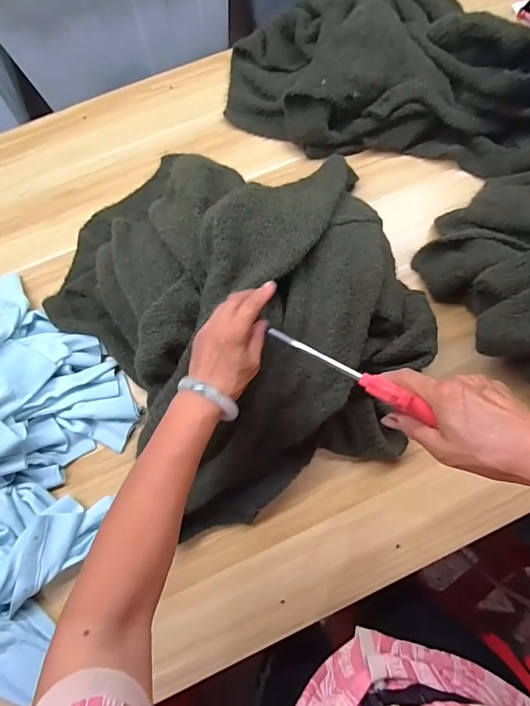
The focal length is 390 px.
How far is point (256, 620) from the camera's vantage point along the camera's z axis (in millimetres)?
545

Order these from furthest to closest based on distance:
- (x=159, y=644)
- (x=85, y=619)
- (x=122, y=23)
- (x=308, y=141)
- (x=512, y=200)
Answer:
(x=122, y=23) > (x=308, y=141) > (x=512, y=200) > (x=159, y=644) > (x=85, y=619)

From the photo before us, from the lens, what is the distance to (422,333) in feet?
1.834

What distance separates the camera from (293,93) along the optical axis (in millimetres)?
670

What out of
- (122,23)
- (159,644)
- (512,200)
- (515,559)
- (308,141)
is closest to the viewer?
(159,644)

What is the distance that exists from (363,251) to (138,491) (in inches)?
15.65

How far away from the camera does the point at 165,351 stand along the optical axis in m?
0.474

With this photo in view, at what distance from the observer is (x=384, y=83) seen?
668 mm

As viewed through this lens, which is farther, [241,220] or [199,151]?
[199,151]

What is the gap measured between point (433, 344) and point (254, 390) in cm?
26.9

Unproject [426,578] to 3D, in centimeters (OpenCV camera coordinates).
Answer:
(47.7, 66.6, 118.9)

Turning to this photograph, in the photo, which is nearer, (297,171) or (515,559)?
(297,171)

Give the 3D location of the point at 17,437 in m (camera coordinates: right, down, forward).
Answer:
(-0.338, 0.116, 0.531)

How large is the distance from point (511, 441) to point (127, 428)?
1.648ft

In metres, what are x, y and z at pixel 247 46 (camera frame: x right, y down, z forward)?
(-0.035, -0.605, 0.755)

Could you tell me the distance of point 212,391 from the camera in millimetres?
398

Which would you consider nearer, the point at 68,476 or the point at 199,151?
the point at 68,476

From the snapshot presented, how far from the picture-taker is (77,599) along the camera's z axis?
0.300m

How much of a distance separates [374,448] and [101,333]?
0.447 meters

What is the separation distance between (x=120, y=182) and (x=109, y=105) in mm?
163

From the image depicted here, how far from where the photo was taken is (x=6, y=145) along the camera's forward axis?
71.4cm

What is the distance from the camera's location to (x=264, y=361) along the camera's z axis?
0.484 meters

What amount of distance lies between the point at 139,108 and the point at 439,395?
754mm
